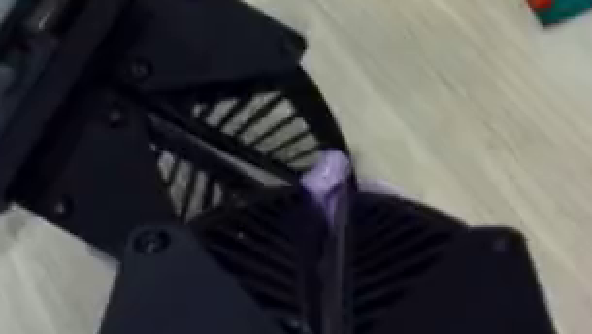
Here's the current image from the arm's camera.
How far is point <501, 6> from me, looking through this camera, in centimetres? 34.3 cm
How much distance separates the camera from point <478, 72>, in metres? 0.333 m
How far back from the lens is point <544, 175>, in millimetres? 312 mm
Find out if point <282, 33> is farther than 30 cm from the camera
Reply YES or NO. NO
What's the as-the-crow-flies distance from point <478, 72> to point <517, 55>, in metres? 0.020 m
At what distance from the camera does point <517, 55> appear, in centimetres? 33.3 cm
